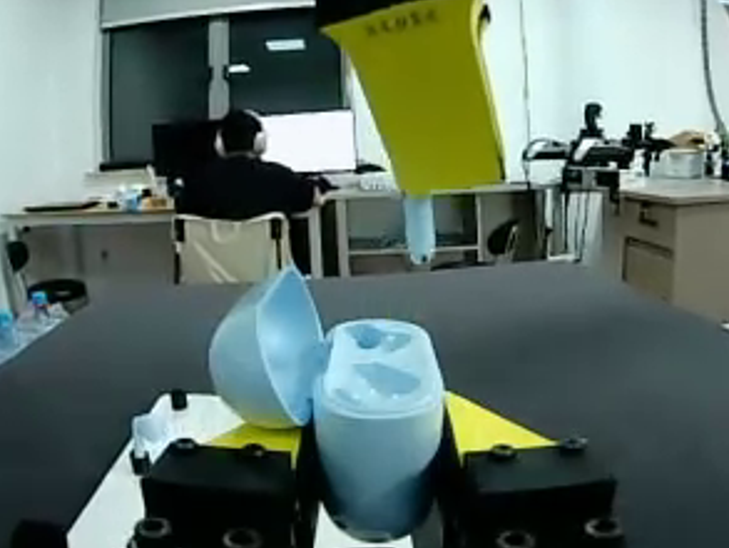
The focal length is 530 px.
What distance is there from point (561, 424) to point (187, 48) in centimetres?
308.5

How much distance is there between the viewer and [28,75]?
230.9 cm

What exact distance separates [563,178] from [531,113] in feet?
1.796

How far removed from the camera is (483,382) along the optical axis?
0.379m

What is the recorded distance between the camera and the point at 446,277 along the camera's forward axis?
69.6 cm

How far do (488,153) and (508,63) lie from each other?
9.557 feet

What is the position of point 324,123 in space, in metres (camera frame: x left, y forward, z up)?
(0.203, 2.562, 0.755)

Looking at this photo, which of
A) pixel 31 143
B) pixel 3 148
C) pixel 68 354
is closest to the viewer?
pixel 68 354

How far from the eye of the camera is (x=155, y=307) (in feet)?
1.956

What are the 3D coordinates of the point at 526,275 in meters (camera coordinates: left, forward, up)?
(-0.218, 0.687, -0.005)

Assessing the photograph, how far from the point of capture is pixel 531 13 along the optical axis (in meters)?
2.609

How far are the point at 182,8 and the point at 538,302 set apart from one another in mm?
2891

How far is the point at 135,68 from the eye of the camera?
2.790 meters

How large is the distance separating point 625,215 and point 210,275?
165.6 centimetres

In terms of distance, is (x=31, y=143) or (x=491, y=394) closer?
(x=491, y=394)

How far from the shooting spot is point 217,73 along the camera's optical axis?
280.7 cm

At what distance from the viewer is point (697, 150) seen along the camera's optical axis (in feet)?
7.435

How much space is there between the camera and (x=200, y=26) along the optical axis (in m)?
2.758

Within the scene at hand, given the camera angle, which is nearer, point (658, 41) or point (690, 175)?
point (690, 175)

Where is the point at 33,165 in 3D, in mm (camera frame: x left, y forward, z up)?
(1834, 2435, 533)

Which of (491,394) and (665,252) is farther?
(665,252)

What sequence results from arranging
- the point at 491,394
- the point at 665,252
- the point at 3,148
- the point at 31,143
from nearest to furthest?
the point at 491,394, the point at 665,252, the point at 3,148, the point at 31,143

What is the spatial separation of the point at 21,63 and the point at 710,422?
3.093m
